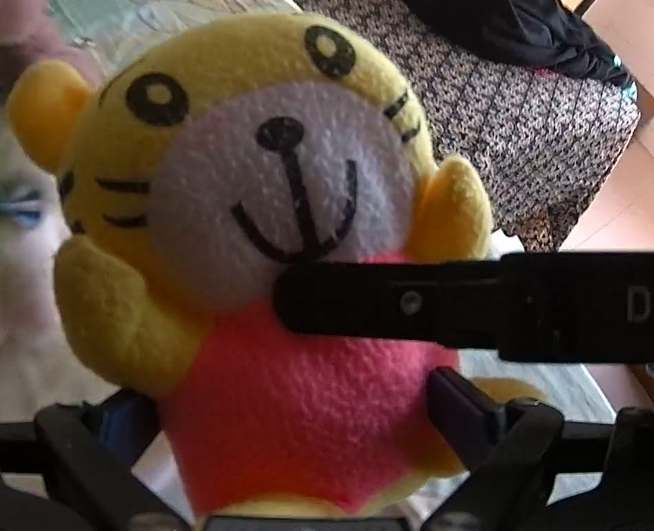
Taking depth into account, pixel (584, 112) and pixel (97, 357) are 88.9 centimeters apart.
A straight line from pixel (89, 1) to pixel (324, 357) would be 41.6 centimeters long.
The camera's distance to pixel (127, 186) comes out to 10.7 centimeters.
